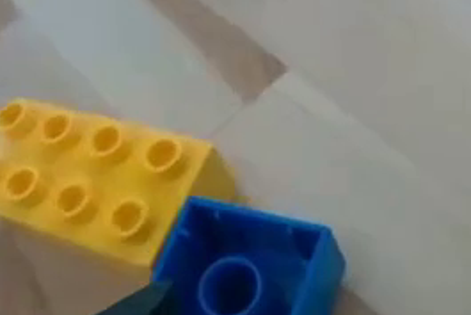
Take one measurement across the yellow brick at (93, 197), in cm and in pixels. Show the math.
True span ~ 3.0 cm
Endpoints: (81, 245), (114, 119)
Span in the image = sqrt((114 - 81)**2 + (245 - 119)**2) = 130 px
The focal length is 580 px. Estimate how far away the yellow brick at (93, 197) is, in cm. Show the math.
Depth = focal length * true span / span in the image = 580 * 3.0 / 130 = 13.4 cm
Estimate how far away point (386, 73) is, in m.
0.15
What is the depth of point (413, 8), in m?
0.16
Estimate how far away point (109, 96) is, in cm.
17.2
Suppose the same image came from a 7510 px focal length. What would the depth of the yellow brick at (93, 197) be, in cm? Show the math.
Depth = focal length * true span / span in the image = 7510 * 3.0 / 130 = 173.3 cm
